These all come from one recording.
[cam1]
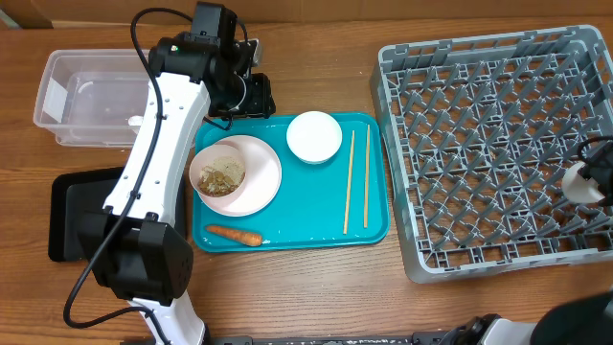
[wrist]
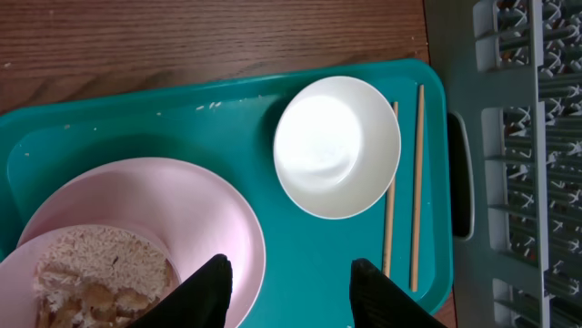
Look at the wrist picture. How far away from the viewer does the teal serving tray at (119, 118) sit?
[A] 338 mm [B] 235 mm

B

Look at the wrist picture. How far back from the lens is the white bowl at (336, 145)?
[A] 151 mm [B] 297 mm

B

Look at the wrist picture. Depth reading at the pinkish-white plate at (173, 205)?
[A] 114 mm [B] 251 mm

B

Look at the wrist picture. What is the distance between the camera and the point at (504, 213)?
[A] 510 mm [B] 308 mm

B

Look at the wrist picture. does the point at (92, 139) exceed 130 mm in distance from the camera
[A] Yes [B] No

A

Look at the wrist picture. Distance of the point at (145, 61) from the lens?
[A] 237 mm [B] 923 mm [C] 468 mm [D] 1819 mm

A

